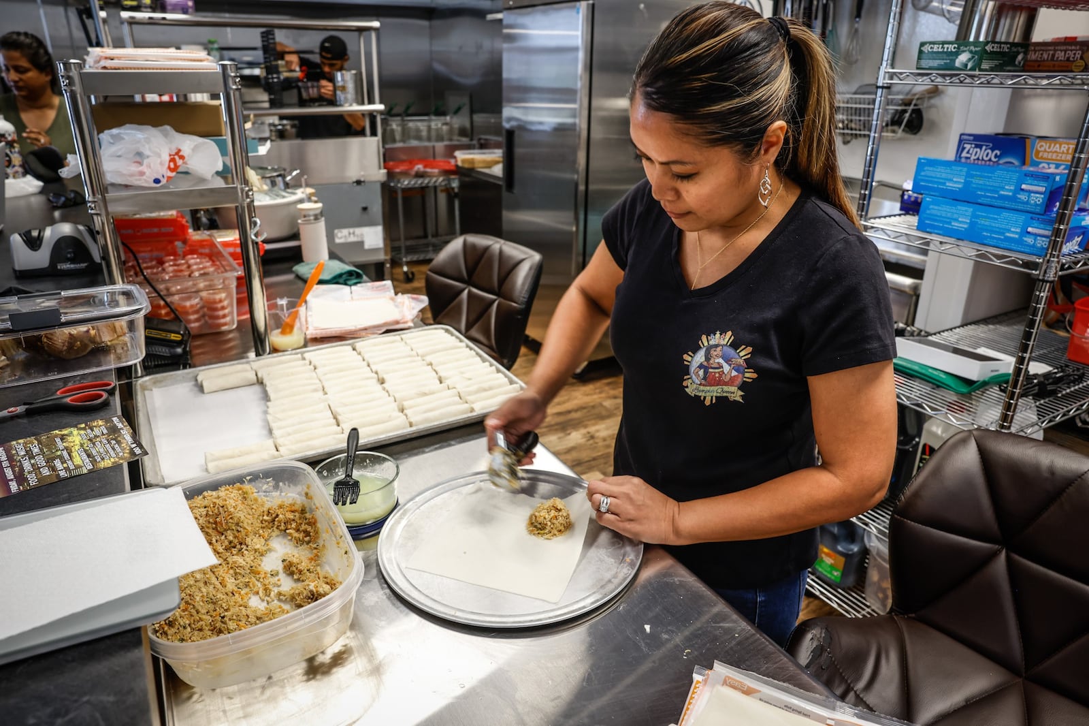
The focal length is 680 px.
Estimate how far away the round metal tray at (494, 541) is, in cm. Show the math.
Edges: (377, 548), (643, 548)
Physical size ~ 35.8 cm
Size in the image = 643 - 377 = 266 px
Distance = focal length * physical size / size in the image = 680 * 35.8 / 266 = 91.5 cm
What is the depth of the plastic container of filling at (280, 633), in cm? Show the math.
Edges: (257, 465), (256, 679)
Physical size ~ 23.8 cm
Size in the image = sqrt((257 - 256)**2 + (679 - 465)**2) = 214 px
Distance = focal length * physical size / size in the image = 680 * 23.8 / 214 = 75.6 cm
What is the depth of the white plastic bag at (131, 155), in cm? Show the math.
Edges: (69, 156), (223, 165)
Physical size ~ 35.9 cm
Size in the image = sqrt((223 - 69)**2 + (165 - 156)**2) = 154 px
Distance = focal length * physical size / size in the image = 680 * 35.9 / 154 = 158.5 cm
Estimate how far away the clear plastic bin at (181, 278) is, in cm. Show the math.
Edges: (124, 270), (238, 270)
Physical size ~ 31.3 cm
Size in the image = 238 - 124 = 114 px
Distance = focal length * physical size / size in the image = 680 * 31.3 / 114 = 186.7 cm
